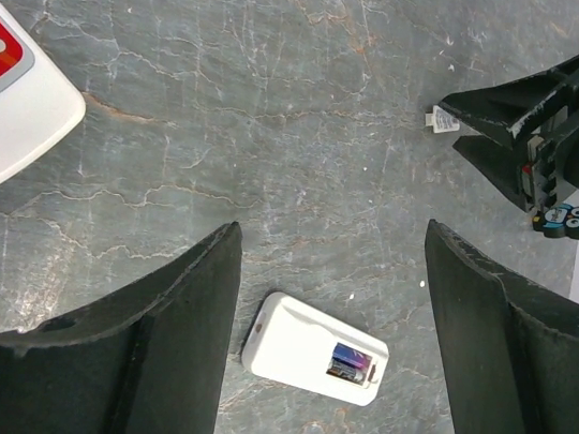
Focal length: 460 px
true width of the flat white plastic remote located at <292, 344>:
2 in
